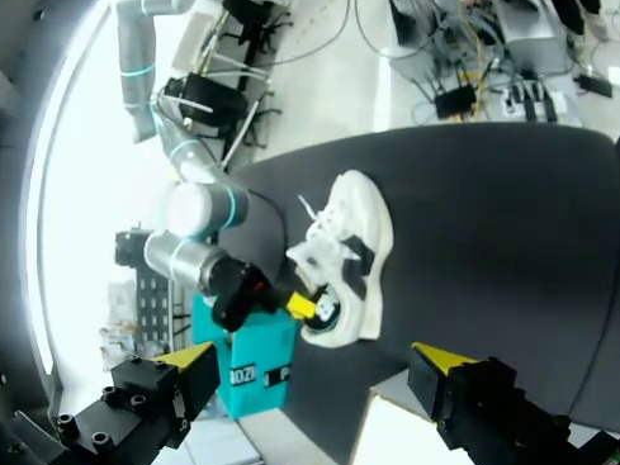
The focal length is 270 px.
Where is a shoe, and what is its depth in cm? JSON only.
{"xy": [341, 257], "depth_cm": 38.3}
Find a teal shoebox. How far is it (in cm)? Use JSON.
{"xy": [254, 354], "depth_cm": 55.1}
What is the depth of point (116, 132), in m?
2.239
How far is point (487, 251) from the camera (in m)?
0.293
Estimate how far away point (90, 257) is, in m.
2.283
